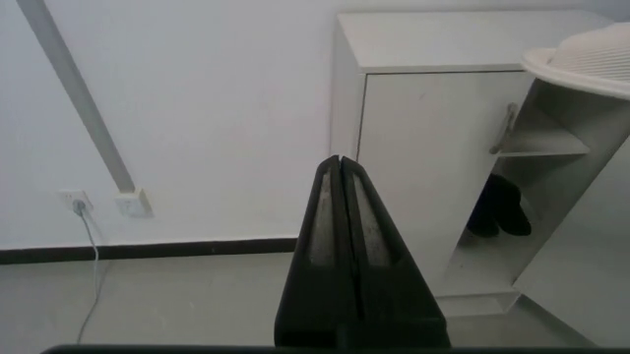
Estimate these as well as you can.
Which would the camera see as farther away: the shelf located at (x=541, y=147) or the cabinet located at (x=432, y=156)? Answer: shelf
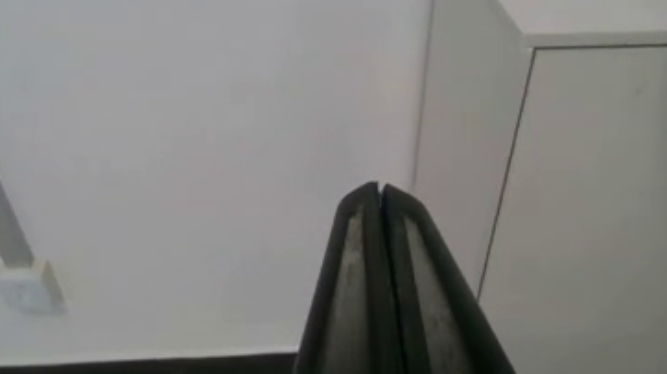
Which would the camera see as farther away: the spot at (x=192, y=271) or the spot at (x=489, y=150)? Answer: spot at (x=192, y=271)
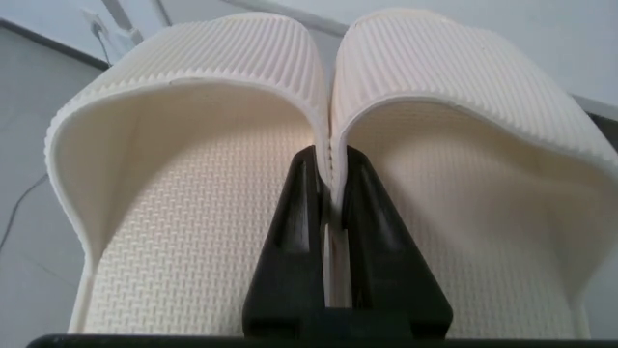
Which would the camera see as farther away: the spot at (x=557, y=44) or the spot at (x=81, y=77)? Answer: spot at (x=81, y=77)
